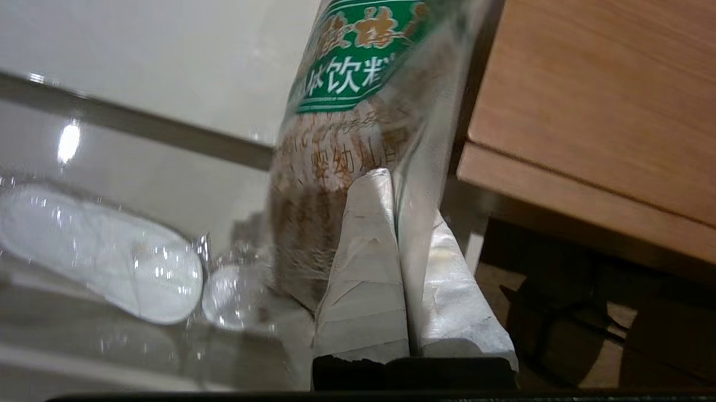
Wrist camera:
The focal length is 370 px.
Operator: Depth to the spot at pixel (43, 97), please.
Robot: The camera sees the spot at pixel (43, 97) at a depth of 19.4 inches.
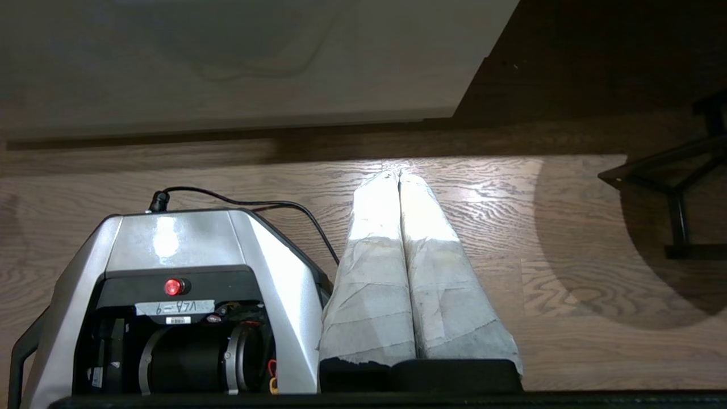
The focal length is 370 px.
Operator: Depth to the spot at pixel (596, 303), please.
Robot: The camera sees the spot at pixel (596, 303) at a depth of 32.1 inches.
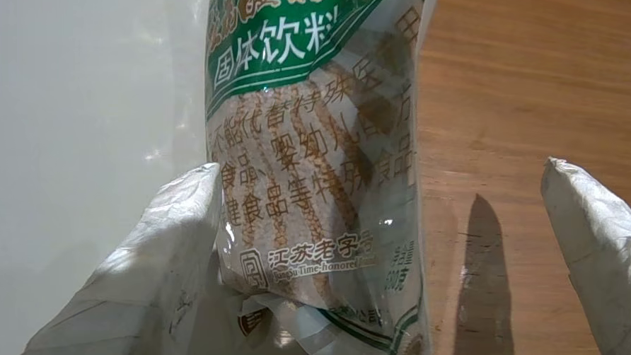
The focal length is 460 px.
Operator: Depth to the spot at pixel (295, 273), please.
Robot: The camera sees the spot at pixel (295, 273) at a depth of 7.9 inches.
